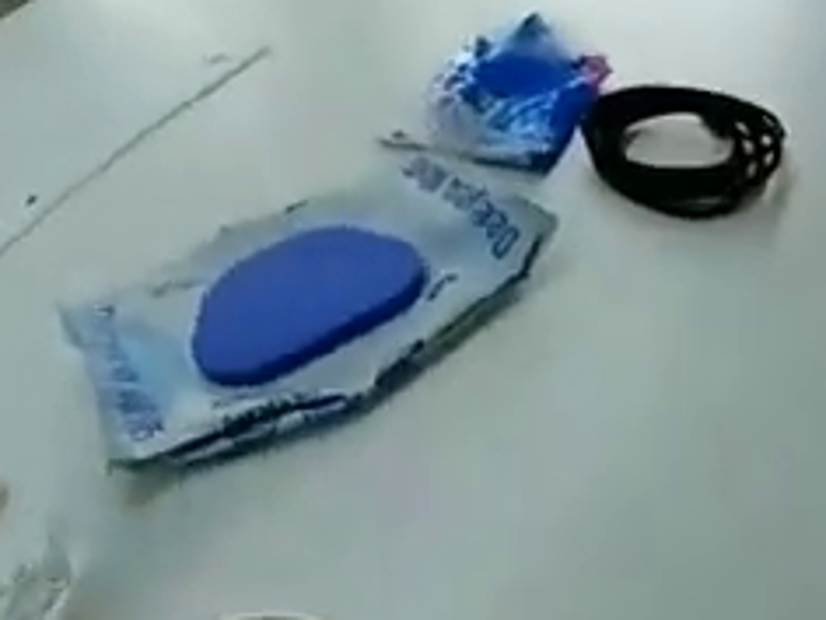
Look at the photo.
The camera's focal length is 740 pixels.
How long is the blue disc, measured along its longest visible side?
Roughly 4.3 inches.
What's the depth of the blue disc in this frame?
Roughly 13.1 inches.
